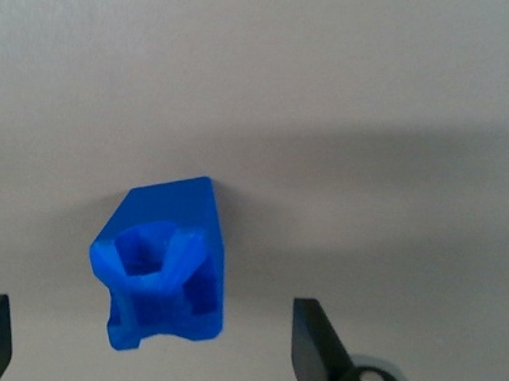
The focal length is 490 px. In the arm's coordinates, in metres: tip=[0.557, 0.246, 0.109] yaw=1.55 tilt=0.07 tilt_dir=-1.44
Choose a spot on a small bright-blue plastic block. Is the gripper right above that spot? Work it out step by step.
Small bright-blue plastic block: at (157, 252)
Spot straight below the gripper: (169, 262)
Gap right in the picture ≈ -0.006 m
Gap up in the picture ≈ -0.001 m
Picture right, in the arm's axes = (cos(yaw), sin(yaw)) = (cos(1.55), sin(1.55)) = (0.021, 1.000)
Picture up, in the arm's axes = (-sin(yaw), cos(yaw)) = (-1.000, 0.021)
Move = gap right × picture right + gap up × picture up = -0.006 × (0.021, 1.000) + (-0.001) × (-1.000, 0.021) = (0.001, -0.006) m
Goal = tip + move = (0.557, 0.246) + (0.001, -0.006) = (0.558, 0.240) m
Distance to move = √(0.001² + (-0.006)²) = 0.006 m
Lined up (within 0.02 m)? 0.006 < 0.02, so yes
